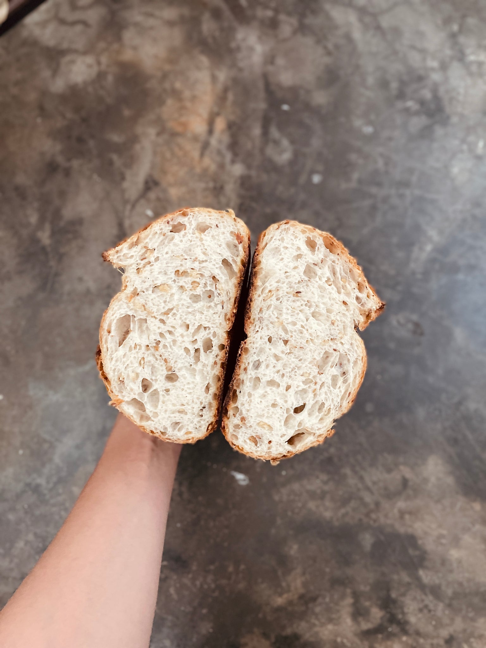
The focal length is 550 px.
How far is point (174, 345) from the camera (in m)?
0.338
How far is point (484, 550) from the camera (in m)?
0.489
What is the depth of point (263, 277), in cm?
35.5
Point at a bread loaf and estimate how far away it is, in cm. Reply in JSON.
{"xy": [297, 343], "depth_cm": 33.4}
